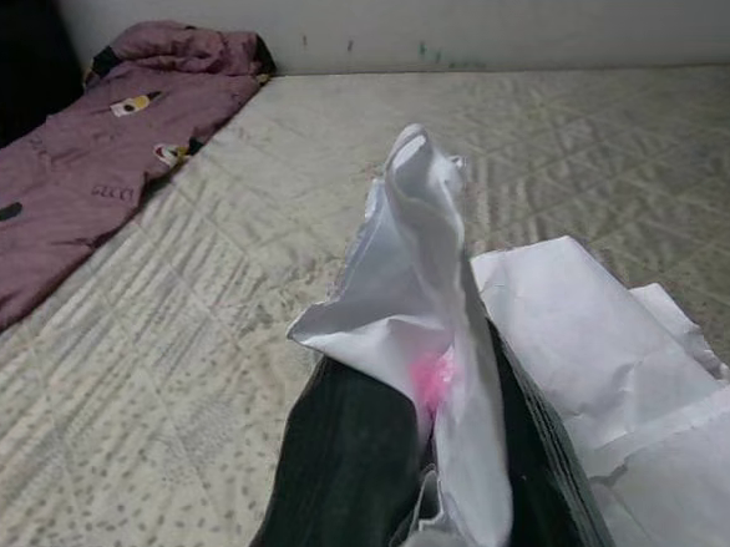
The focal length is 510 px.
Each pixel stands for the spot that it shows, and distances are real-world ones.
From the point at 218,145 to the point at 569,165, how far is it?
2.096 feet

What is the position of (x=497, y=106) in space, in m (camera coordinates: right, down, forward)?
(0.266, -0.334, 1.018)

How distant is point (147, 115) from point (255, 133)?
246 mm

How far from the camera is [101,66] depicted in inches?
49.85

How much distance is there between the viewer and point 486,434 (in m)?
0.072

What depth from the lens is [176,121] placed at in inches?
40.04

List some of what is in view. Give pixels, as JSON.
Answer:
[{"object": "crumpled white paper", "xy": [564, 344]}]

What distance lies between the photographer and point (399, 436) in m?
0.066

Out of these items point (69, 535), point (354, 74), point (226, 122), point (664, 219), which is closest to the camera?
point (69, 535)

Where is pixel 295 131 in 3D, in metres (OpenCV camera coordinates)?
(-0.136, -0.278, 0.998)

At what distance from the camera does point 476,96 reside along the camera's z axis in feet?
3.501

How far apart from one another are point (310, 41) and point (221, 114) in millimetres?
336

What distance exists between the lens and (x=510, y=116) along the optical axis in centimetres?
97.6

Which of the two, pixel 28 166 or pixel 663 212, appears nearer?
pixel 663 212

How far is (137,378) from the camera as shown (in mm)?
535

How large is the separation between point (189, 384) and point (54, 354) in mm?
183

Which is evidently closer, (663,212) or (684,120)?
(663,212)

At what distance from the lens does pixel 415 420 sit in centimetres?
6.8
